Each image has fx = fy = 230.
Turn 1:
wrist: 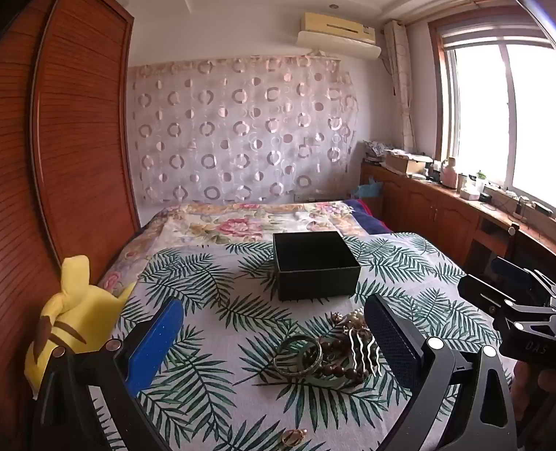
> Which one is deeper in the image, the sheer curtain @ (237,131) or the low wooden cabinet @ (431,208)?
the sheer curtain
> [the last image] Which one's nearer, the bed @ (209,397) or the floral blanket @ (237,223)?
the bed
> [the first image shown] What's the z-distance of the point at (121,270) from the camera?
73 centimetres
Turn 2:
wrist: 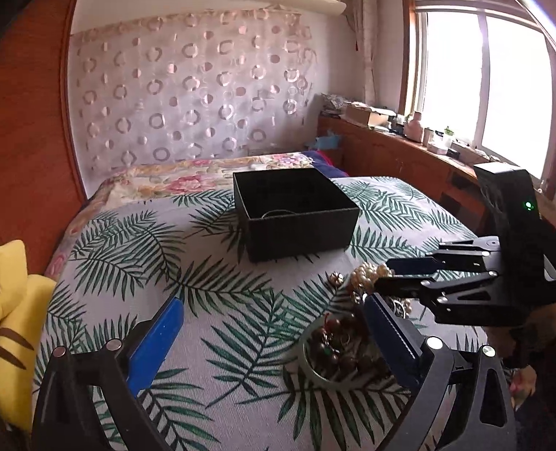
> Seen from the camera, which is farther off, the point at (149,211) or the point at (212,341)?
the point at (149,211)
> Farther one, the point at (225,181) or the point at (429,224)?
the point at (225,181)
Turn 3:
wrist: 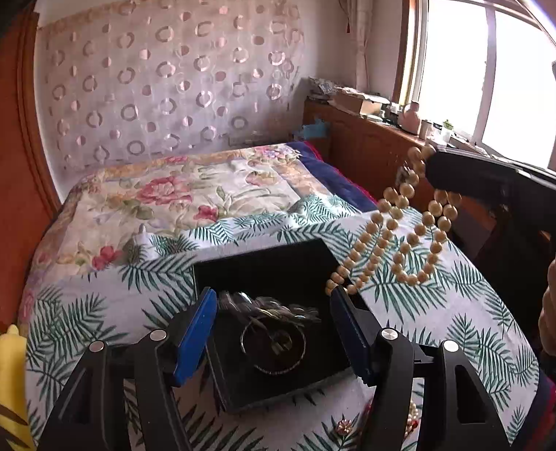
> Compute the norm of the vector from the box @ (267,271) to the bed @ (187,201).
74 centimetres
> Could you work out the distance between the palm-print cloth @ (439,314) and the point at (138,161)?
211 centimetres
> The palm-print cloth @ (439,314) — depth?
21 centimetres
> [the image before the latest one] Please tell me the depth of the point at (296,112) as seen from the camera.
203 centimetres
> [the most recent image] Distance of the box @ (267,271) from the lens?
21 centimetres
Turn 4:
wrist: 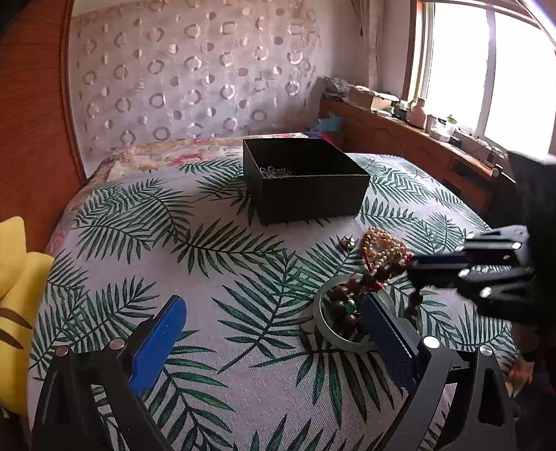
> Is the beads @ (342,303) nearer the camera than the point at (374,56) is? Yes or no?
yes
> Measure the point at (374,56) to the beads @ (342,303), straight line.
238 centimetres
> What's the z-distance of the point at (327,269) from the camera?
20 centimetres
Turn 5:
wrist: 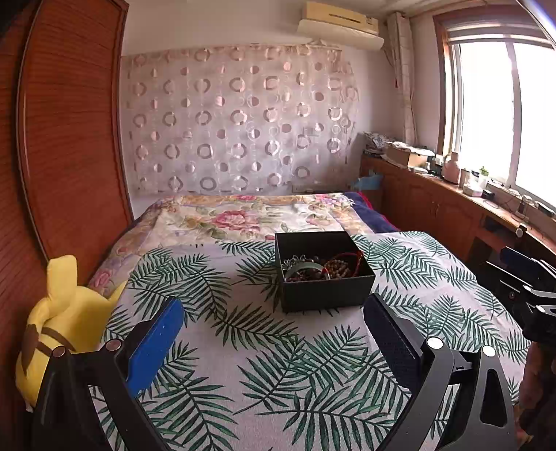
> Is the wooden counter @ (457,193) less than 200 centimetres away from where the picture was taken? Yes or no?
yes
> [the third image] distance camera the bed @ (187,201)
85 centimetres
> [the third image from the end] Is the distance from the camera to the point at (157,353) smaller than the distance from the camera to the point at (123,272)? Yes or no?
yes
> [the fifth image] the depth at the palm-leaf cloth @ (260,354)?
23 centimetres
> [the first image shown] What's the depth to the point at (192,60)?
161 centimetres
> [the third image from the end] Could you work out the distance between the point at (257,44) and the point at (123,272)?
199 centimetres
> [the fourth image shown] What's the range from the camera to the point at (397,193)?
34 centimetres
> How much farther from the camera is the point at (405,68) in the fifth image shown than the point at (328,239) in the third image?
122 centimetres
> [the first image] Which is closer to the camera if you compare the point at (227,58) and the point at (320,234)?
the point at (320,234)
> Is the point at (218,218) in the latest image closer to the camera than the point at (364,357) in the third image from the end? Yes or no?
no
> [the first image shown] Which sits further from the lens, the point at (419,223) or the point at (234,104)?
the point at (234,104)
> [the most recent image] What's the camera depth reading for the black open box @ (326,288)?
28 centimetres
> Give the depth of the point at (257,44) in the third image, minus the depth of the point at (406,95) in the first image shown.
-27 centimetres
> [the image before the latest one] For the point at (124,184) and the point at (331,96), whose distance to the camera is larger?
the point at (331,96)
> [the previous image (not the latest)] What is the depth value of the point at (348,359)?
13 centimetres
